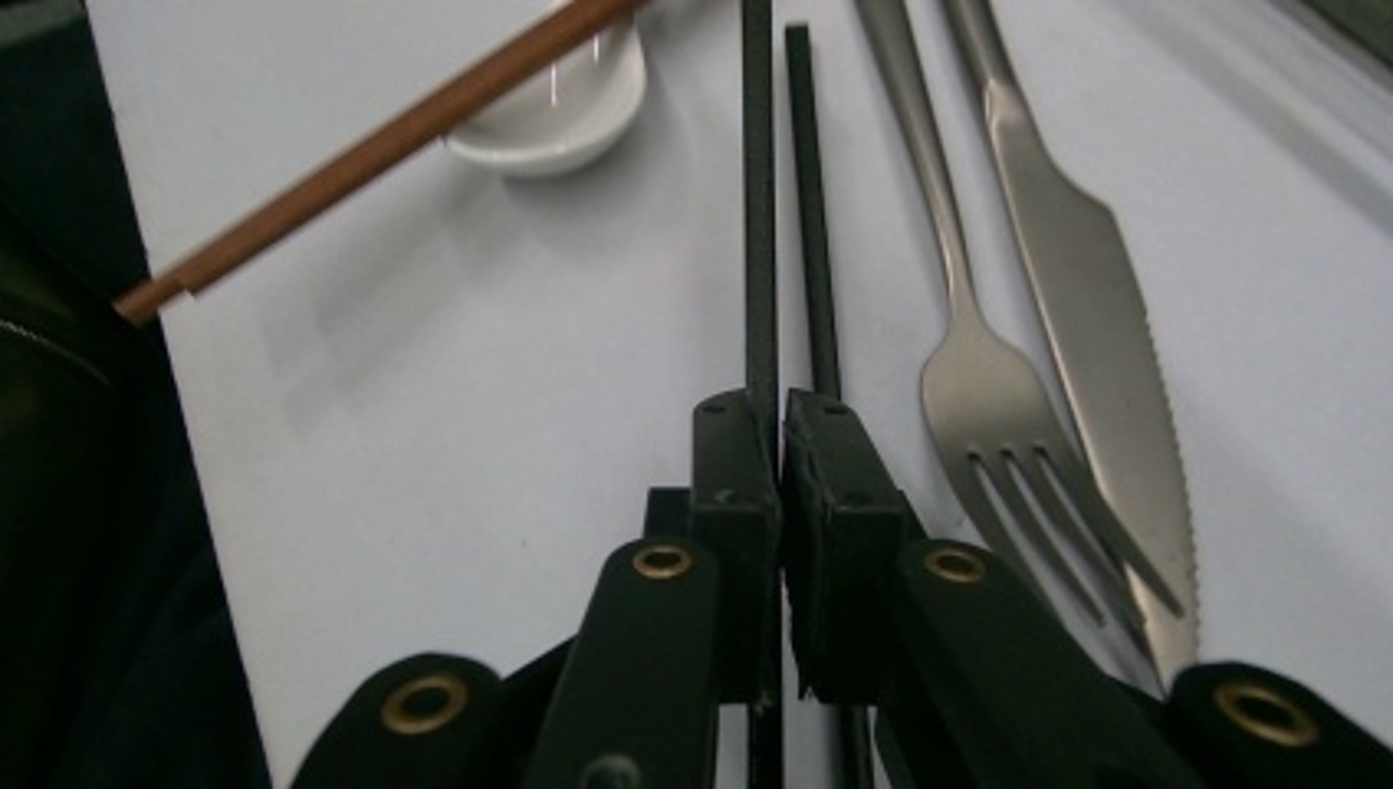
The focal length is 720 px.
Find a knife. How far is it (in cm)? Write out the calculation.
Pixel: (1072, 248)
Edges: (1052, 343), (1146, 313)
Apparent span = sqrt((1146 - 1052)^2 + (343 - 313)^2) = 99 px
True span ≈ 1.8 cm
Distance from the camera = focal length * true span / apparent span = 720 * 1.8 / 99 = 13.1 cm
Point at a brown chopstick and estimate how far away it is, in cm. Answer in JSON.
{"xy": [185, 274], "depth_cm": 12.3}
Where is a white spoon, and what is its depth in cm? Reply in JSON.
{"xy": [553, 123], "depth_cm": 15.4}
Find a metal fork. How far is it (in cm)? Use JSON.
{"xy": [1023, 484], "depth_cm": 12.4}
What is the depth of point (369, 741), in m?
0.050
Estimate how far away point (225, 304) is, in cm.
15.6
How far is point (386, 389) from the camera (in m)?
0.143
